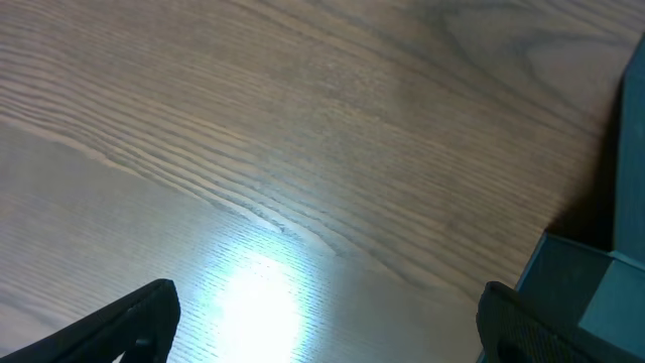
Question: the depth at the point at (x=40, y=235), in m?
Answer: 0.355m.

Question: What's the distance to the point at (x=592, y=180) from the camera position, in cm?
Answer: 31.1cm.

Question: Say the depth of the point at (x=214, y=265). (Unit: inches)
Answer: 13.5in.

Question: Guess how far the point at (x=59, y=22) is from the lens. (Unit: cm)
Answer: 33.8cm.

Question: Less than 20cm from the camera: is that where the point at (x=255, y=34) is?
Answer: No.

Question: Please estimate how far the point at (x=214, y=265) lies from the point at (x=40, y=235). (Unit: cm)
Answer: 19.8cm.

